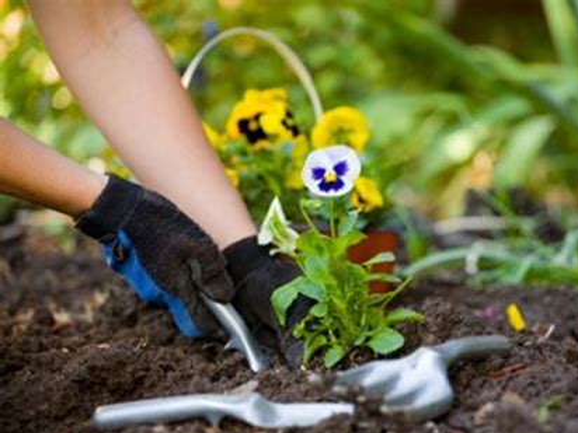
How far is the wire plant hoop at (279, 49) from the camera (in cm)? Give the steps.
Edges: (181, 76), (323, 110)
Physical size across the view ≈ 14.0 cm
Size in the image = √((323 − 181)² + (110 − 76)²) = 146 px
Focal length ≈ 2260 px
Distance = focal length × physical size / size in the image = 2260 × 14.0 / 146 = 216.7 cm
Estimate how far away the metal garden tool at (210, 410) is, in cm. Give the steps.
Edges: (93, 412), (354, 410)
Physical size across the view ≈ 19.9 cm
Size in the image = √((354 − 93)² + (412 − 410)²) = 261 px
Distance = focal length × physical size / size in the image = 2260 × 19.9 / 261 = 172.3 cm
